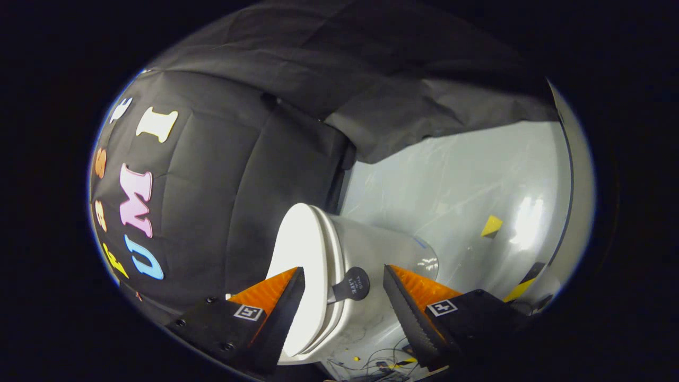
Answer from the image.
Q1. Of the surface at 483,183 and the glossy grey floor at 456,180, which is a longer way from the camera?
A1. For the surface at 483,183 versus the glossy grey floor at 456,180, the deeper object is the glossy grey floor at 456,180.

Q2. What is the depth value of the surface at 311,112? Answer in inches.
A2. Relative to the camera, the surface at 311,112 sits at a depth of 28.0 in.

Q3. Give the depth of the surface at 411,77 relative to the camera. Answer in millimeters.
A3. In this image, the depth of the surface at 411,77 is roughly 381 mm.

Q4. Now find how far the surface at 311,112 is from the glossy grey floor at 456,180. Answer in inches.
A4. The surface at 311,112 lies at a distance from the glossy grey floor at 456,180 of about 27.1 in.

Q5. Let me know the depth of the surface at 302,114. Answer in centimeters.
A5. The distance from the camera to the surface at 302,114 is 70.9 cm.

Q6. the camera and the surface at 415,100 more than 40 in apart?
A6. No

